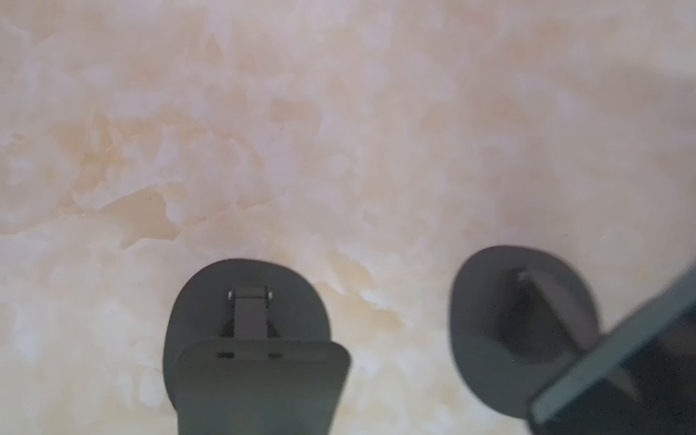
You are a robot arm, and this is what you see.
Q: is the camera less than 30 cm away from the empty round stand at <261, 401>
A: Yep.
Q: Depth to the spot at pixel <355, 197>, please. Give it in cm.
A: About 24.9 cm.
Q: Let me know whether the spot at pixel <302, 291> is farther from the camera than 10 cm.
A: Yep.
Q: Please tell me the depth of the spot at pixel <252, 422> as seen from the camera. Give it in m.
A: That's 0.159 m.
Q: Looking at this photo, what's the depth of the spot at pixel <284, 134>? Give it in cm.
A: It's roughly 24.7 cm from the lens.
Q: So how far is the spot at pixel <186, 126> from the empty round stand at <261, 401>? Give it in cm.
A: About 14.8 cm.
